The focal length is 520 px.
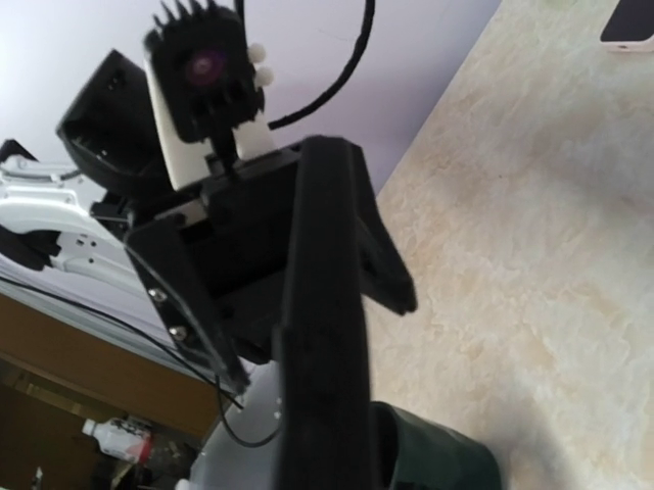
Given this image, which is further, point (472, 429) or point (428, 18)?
point (428, 18)

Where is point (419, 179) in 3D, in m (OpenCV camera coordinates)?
(0.119, -0.081, 0.628)

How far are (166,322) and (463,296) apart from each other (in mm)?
287

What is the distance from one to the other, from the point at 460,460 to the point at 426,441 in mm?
29

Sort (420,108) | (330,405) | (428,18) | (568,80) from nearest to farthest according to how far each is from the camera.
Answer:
(330,405) < (568,80) < (428,18) < (420,108)

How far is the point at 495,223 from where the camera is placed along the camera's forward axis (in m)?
0.440

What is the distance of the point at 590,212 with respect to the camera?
0.336 m

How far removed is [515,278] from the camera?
38.2 cm

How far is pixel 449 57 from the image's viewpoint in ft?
2.321

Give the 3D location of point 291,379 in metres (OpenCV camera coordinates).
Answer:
(-0.004, 0.017, 0.065)

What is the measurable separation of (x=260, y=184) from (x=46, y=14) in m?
0.606

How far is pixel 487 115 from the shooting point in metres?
0.537

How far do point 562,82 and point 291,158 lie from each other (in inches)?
12.87

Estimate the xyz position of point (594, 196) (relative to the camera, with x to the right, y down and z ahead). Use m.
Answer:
(0.190, -0.034, 0.338)

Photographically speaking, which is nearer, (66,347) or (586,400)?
(586,400)

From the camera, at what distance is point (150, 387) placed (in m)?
1.594

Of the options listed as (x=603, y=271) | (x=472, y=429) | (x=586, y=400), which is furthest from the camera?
(x=472, y=429)

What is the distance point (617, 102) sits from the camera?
0.352 metres

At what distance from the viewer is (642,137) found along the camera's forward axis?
0.316 m

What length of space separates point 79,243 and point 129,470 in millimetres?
3268

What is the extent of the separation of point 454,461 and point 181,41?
0.260 m

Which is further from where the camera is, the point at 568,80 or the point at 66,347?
the point at 66,347

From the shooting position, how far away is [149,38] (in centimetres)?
16.9
